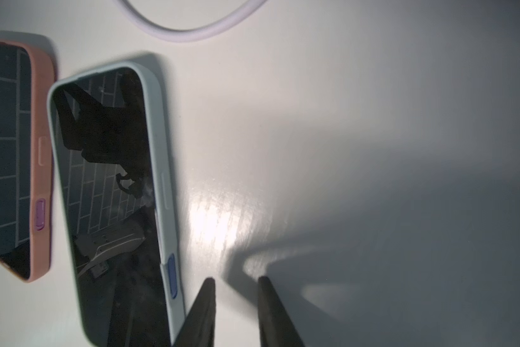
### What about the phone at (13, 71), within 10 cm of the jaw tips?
No

